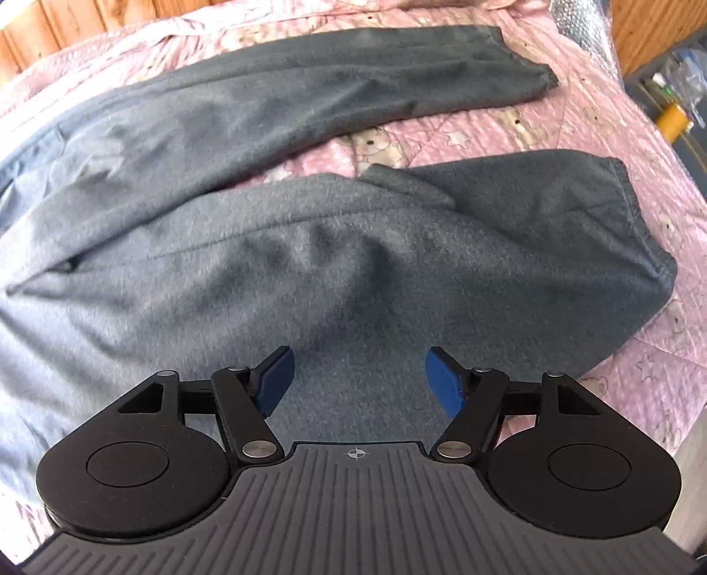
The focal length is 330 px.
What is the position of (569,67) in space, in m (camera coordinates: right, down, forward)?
(0.380, -0.375, 0.416)

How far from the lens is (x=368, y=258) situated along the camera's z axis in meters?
0.231

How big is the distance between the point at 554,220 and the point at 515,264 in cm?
7.6

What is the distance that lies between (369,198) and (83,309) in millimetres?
265

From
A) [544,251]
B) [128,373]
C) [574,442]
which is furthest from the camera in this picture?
[544,251]

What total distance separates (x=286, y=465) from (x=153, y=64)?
54.1 centimetres

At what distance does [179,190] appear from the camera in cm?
25.7

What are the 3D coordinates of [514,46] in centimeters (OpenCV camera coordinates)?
(26.3, -39.0, 41.5)

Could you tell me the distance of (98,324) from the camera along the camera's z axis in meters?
0.210

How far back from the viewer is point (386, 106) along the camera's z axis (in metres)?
0.299

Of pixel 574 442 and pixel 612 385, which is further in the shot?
pixel 612 385

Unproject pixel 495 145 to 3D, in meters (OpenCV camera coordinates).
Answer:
(0.142, -0.136, 0.305)

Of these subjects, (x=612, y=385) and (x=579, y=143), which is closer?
(x=612, y=385)

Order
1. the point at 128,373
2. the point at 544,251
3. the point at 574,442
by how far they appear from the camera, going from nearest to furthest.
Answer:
the point at 574,442
the point at 128,373
the point at 544,251

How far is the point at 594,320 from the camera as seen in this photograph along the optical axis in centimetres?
23.2

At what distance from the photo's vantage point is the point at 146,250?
237mm

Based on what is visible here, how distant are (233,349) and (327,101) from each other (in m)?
0.250

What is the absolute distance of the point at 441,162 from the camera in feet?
0.951

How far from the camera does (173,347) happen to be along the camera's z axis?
0.207 m

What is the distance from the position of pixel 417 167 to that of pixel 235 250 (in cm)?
16.9

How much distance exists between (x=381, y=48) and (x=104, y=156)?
1.176ft

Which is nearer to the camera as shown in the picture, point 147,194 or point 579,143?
point 147,194

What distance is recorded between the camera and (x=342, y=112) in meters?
0.295
